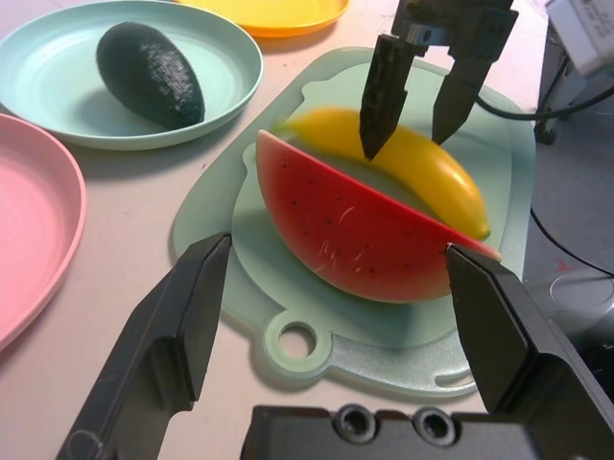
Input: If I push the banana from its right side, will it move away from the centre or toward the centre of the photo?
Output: toward the centre
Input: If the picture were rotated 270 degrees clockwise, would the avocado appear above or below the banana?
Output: below
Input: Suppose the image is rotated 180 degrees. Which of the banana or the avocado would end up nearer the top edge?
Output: the banana
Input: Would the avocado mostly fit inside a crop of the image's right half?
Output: no
